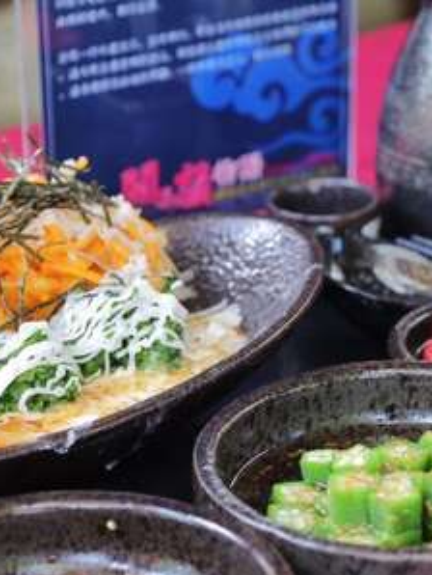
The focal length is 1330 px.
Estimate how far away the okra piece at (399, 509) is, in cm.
43.1
